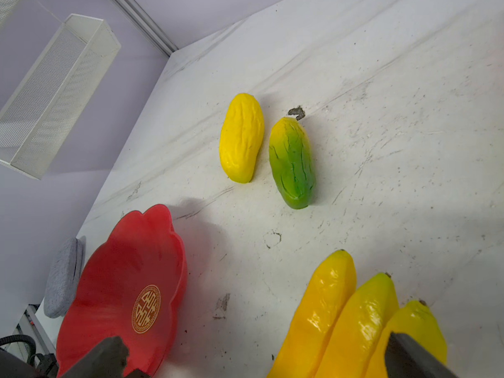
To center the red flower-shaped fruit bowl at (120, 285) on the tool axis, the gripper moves 19.8 cm left and 23.0 cm down.
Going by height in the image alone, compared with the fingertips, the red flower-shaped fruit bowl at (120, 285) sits higher.
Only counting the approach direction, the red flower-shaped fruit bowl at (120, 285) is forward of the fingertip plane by 26.2 cm.
